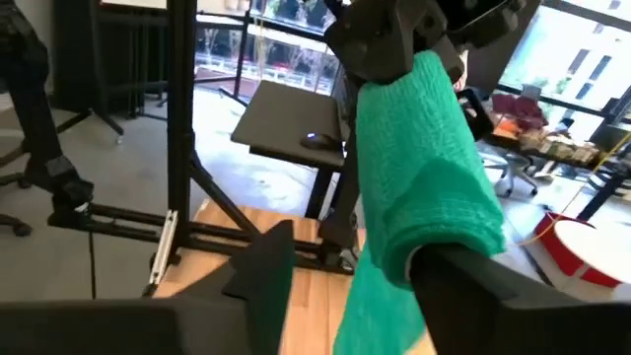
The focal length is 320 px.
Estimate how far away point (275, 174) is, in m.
2.479
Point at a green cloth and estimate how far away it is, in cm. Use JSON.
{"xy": [428, 193], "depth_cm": 9.0}
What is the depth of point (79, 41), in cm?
219.5
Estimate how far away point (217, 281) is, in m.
0.064
